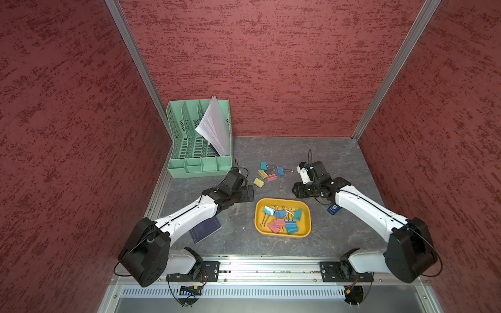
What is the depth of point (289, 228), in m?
0.870
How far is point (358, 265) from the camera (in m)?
0.620
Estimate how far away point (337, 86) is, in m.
0.990
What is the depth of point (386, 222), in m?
0.459
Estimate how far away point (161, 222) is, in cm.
46.1
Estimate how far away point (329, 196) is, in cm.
60.9
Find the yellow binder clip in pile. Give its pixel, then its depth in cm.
(261, 173), 104.0 cm
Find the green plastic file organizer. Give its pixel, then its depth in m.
(200, 130), 0.898 m
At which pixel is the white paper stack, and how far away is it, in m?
(215, 127), 0.961 m
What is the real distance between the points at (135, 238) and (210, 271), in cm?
42.7
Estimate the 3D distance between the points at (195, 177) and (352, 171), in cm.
87.9
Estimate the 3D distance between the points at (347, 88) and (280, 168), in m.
0.556
